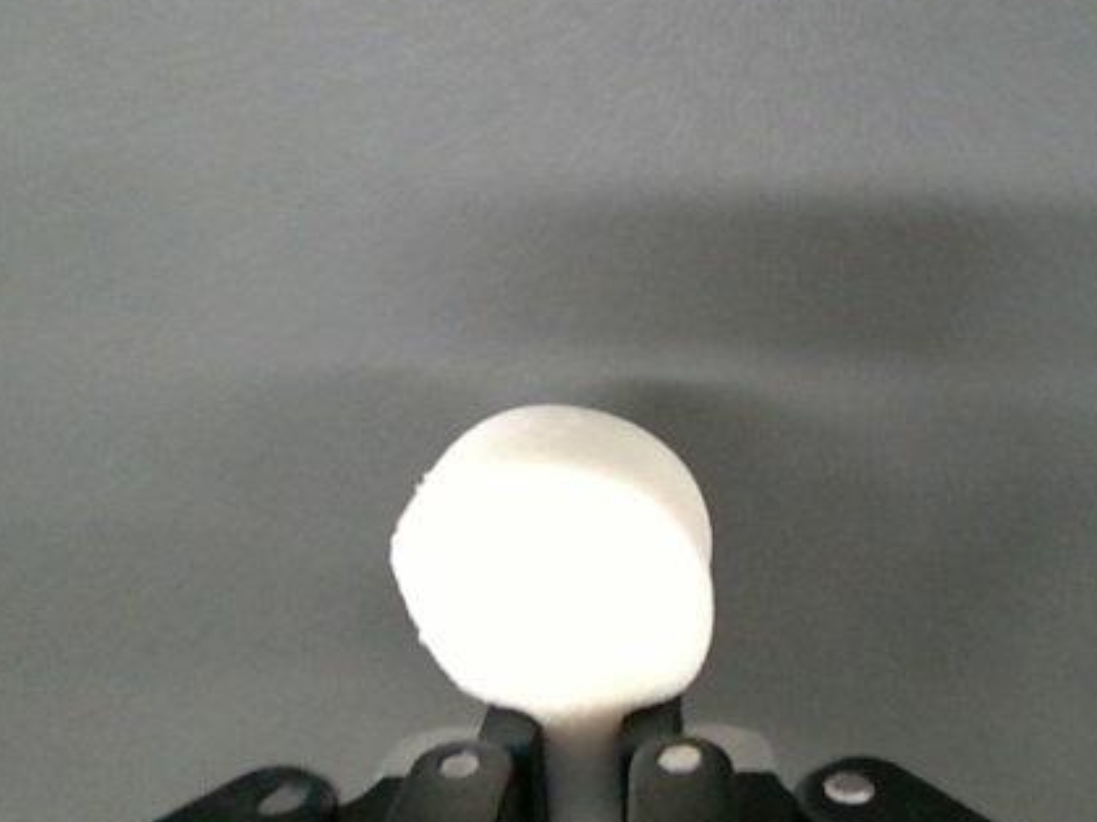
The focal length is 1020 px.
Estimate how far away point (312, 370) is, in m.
0.20
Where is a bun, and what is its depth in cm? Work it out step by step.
Location: (556, 587)
Opposite edges: (472, 695), (708, 569)
Apparent size = √((708 − 472)² + (695 − 569)²) = 268 px
Physical size ≈ 3.5 cm
Distance from the camera = focal length × physical size / apparent size = 1020 × 3.5 / 268 = 13.3 cm
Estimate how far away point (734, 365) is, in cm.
20.0
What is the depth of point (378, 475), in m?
0.21
